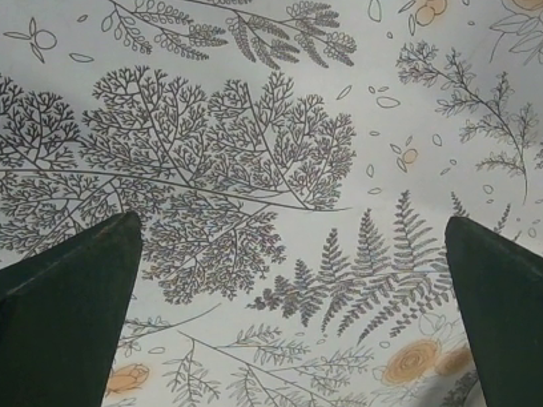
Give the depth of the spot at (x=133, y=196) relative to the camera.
189 millimeters
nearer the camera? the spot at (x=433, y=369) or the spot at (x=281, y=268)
The spot at (x=281, y=268)
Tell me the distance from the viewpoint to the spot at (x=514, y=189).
262 millimeters
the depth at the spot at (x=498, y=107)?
225 millimeters
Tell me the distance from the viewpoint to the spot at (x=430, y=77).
202 millimeters
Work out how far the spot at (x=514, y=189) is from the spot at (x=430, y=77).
96 millimeters
